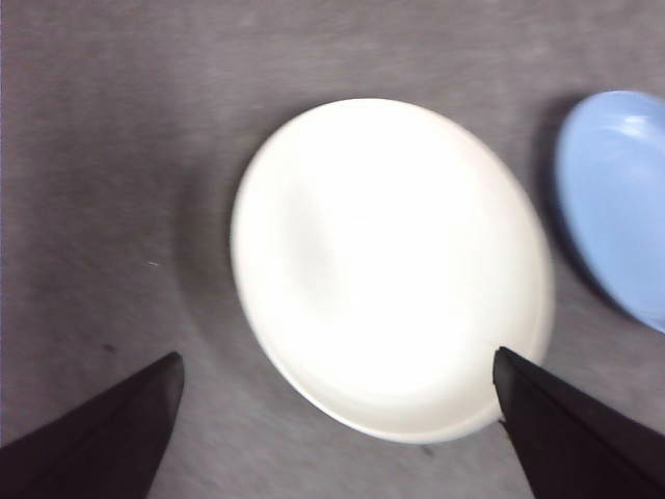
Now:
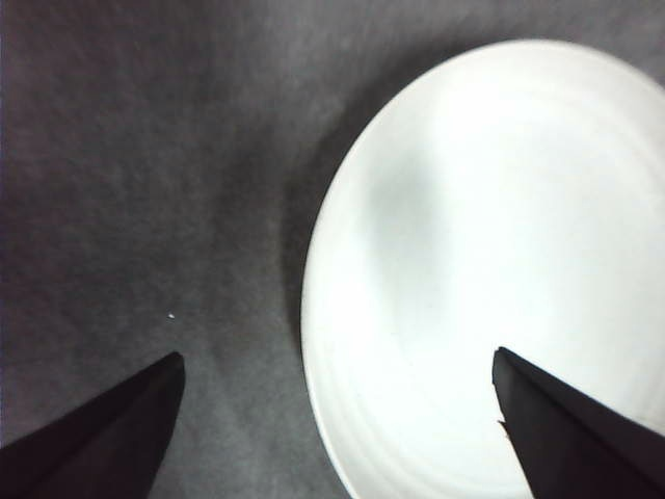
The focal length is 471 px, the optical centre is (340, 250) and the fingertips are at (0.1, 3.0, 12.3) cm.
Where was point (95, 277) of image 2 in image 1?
[103, 237]
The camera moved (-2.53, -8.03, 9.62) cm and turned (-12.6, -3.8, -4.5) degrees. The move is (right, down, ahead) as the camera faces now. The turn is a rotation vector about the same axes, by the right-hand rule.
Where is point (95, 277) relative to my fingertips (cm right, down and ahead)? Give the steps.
Same point in image 1: (103, 237)
Lens distortion: small
With the camera's turn undone = (103, 237) rotated by (12.6, 3.8, 4.5) degrees = (139, 115)
Disparity in y = 115 - 277 = -162 px
Pixels from centre = 115 - 250 = -135 px
Depth = (focal length * move down - pixels from centre * move ahead) / disparity = (471 * (-8.03) - (-135) * 9.62) / (-162) = (-3782.13 - (-1298.7)) / (-162) = -2483.43 / (-162) = 15.3 cm
Right of the camera = (x - centre x) * depth / focal length = (95 - 340) * 15.3 / 471 = -8.0 cm
Down from the camera = (y - centre y) * depth / focal length = (277 - 250) * 15.3 / 471 = 0.9 cm
From the fingertips = (right, down, depth) - fingertips = (-8.0, 0.9, 15.3) - (0.1, 3.0, 12.3) = (-8.1, -2.1, 3.0) cm
Between the fingers? no
